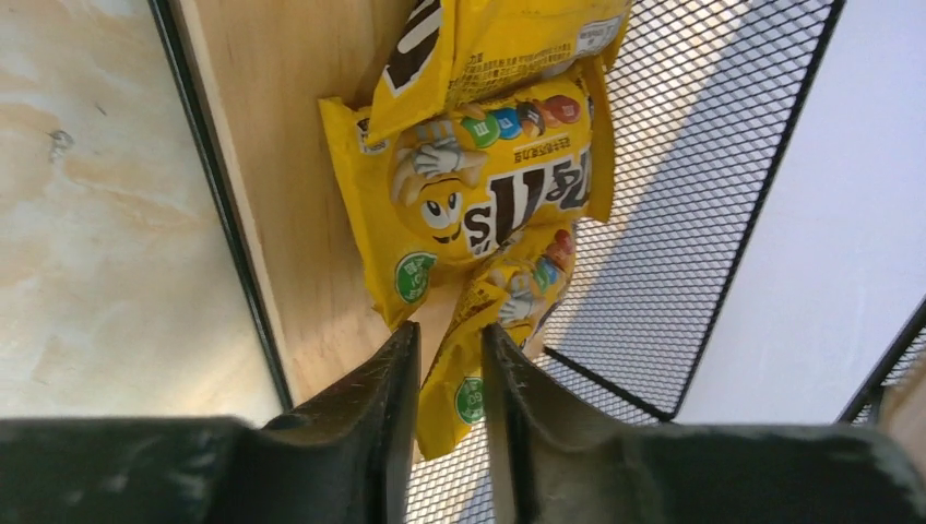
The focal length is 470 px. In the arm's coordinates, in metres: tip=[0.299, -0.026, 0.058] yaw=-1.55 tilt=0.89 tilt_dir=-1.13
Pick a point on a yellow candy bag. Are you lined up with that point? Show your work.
Yellow candy bag: at (515, 289)
Where the gripper would land if lowered vertically: (450, 330)
Offset right in the picture ≈ 0.028 m
Offset up in the picture ≈ 0.002 m
Picture right, in the arm's axes = (cos(yaw), sin(yaw)) = (cos(-1.55), sin(-1.55)) = (0.021, -1.000)
Picture up, in the arm's axes = (-sin(yaw), cos(yaw)) = (1.000, 0.021)
Move = offset right * picture right + offset up * picture up = 0.028 * (0.021, -1.000) + 0.002 * (1.000, 0.021) = (0.003, -0.028) m
Goal = tip + move = (0.299, -0.026) + (0.003, -0.028) = (0.302, -0.054) m
Length of the move = sqrt(0.003^2 + (-0.028)^2) = 0.028 m
Lined up (within 0.02 m)? 0.028 >= 0.02, so no
